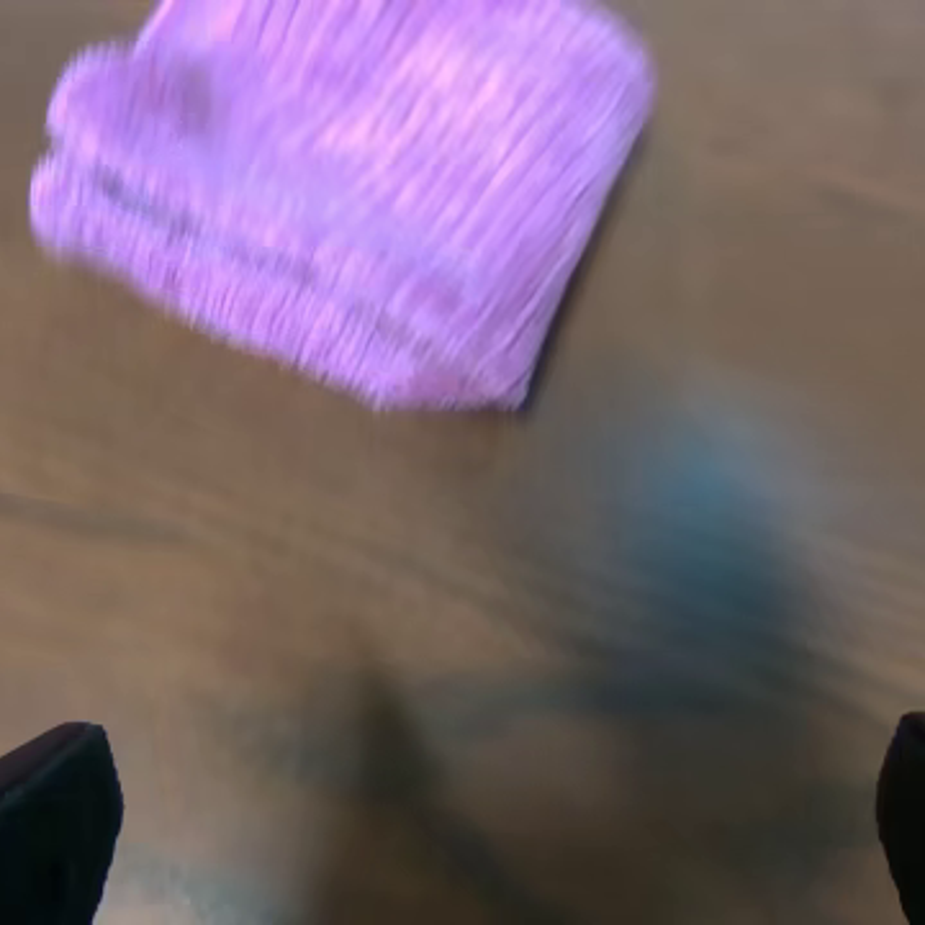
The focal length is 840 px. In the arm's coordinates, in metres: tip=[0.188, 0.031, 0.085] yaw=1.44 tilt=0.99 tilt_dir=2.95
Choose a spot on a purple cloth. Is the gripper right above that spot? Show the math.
Purple cloth: at (332, 165)
Spot straight below the gripper: (434, 848)
Gap right in the picture ≈ -0.040 m
Gap up in the picture ≈ 0.179 m
Picture right, in the arm's axes = (cos(yaw), sin(yaw)) = (cos(1.44), sin(1.44)) = (0.130, 0.991)
Picture up, in the arm's axes = (-sin(yaw), cos(yaw)) = (-0.991, 0.130)
Move = gap right × picture right + gap up × picture up = -0.040 × (0.130, 0.991) + 0.179 × (-0.991, 0.130) = (-0.183, -0.016) m
New position = tip + move = (0.188, 0.031) + (-0.183, -0.016) = (0.005, 0.015) m
Distance to move = √((-0.183)² + (-0.016)²) = 0.184 m
Lined up (within 0.02 m)? 0.184 ≥ 0.02, so no
